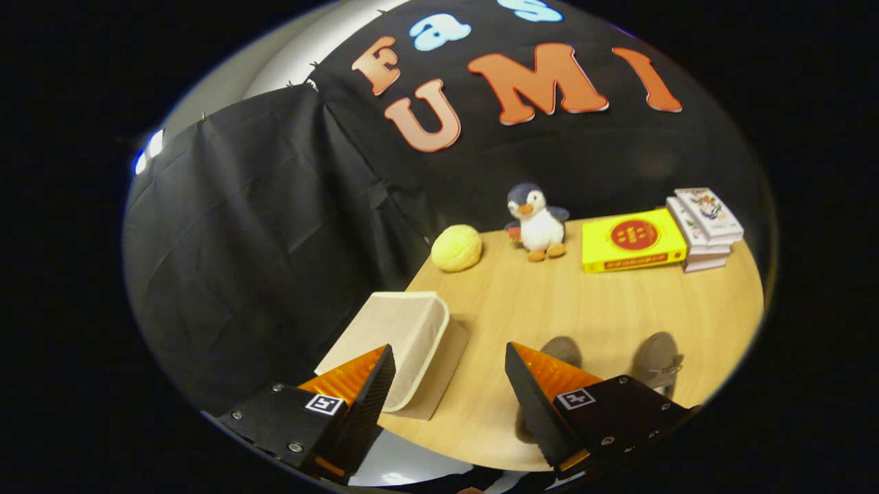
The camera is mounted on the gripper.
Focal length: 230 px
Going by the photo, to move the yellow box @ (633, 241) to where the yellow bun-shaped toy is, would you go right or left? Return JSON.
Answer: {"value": "left"}
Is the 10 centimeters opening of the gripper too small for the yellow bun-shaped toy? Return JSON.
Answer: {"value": true}
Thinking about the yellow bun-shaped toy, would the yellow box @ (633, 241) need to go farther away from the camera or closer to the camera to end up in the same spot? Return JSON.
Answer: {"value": "farther"}
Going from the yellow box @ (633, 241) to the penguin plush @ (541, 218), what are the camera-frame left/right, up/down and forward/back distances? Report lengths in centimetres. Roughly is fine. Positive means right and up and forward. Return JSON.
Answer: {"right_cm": -19, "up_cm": 7, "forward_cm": 15}
